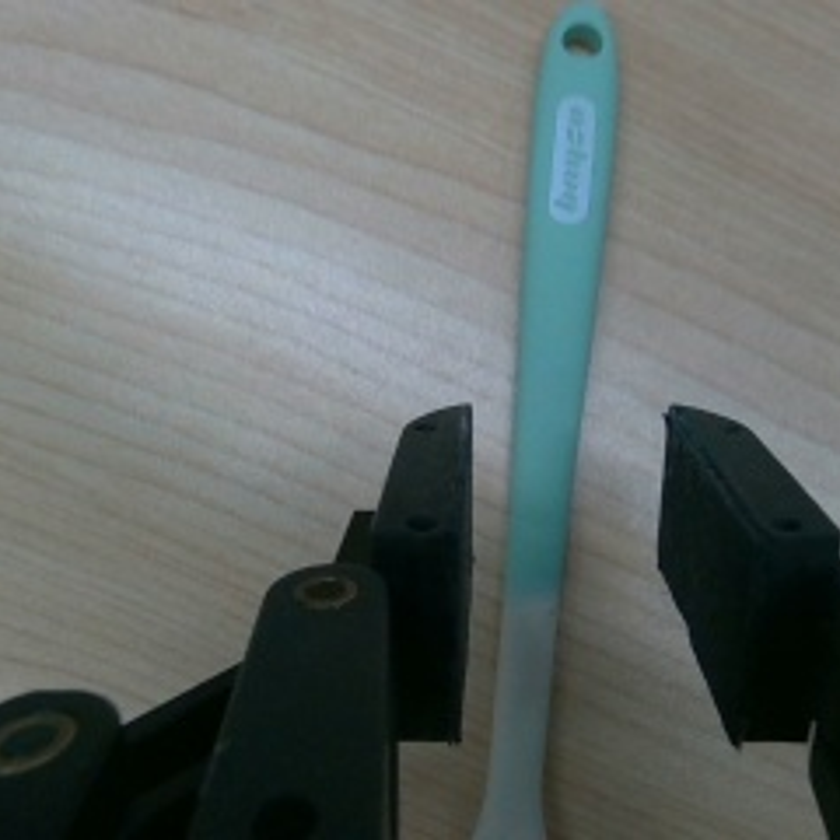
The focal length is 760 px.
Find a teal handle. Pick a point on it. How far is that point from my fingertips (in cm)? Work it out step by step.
Where the fingertips would meet: pixel (566, 463), depth ~ 11.2 cm
Teal handle: pixel (561, 295), depth ~ 13.4 cm
Forward = object depth - fingertip depth = 13.4 - 11.2 = 2.2 cm
Right of the fingertips ~ 0.1 cm
Down from the fingertips ~ -2.8 cm
Straight-line distance = sqrt(forward**2 + right**2 + down**2) = sqrt(2.2**2 + 0.1**2 + (-2.8)**2) = 3.6 cm
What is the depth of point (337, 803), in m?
0.046
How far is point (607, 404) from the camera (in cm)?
13.6
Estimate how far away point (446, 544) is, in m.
0.073
